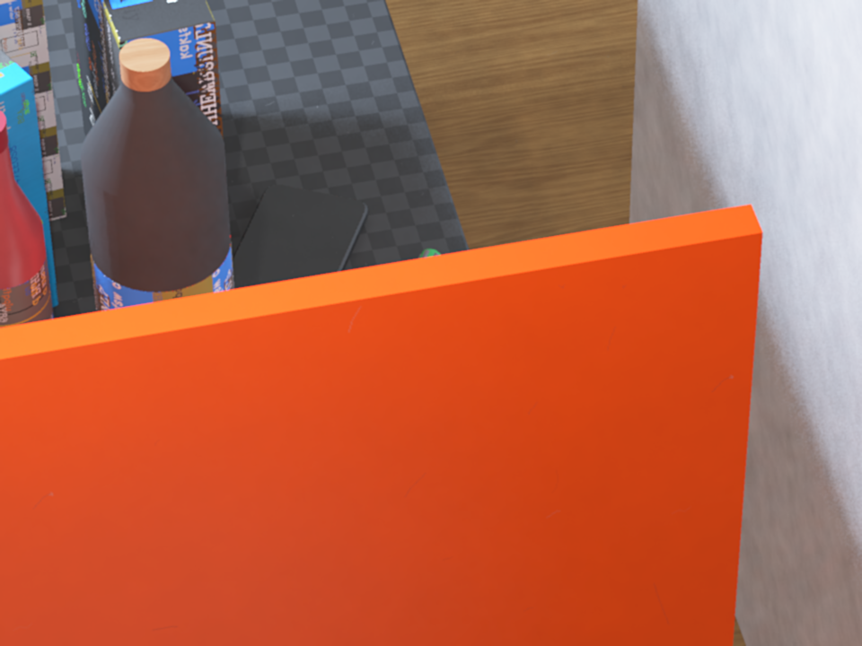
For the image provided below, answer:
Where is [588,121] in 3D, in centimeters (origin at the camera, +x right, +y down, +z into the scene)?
(16.1, -20.5, 385.1)

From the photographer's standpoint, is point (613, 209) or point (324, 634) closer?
point (324, 634)

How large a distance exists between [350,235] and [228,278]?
0.735 ft

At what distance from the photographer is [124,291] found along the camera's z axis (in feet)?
7.67

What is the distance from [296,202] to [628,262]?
2.747 ft

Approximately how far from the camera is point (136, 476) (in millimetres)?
1813

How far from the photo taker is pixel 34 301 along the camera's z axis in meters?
2.41

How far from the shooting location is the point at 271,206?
259.7cm

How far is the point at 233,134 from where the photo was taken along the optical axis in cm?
266.1

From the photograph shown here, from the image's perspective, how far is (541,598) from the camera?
6.383 ft

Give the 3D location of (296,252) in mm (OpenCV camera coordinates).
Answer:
(-91, -48, 2565)

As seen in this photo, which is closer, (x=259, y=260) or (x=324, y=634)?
(x=324, y=634)

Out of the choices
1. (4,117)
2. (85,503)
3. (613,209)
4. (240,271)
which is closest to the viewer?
(85,503)

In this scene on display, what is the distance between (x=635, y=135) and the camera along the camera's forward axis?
3.47 metres

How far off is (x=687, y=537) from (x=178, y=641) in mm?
266

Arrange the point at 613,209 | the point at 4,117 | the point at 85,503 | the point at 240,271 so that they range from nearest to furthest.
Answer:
1. the point at 85,503
2. the point at 4,117
3. the point at 240,271
4. the point at 613,209

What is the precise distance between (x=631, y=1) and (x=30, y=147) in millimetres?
1634

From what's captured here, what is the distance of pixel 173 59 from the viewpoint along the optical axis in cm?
243.5

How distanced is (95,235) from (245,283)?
9.30 inches

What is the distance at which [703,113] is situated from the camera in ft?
10.45

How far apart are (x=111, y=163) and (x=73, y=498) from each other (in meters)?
0.50

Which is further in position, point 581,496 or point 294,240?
point 294,240

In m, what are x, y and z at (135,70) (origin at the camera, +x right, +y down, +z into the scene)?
(-0.175, -0.150, 2.241)
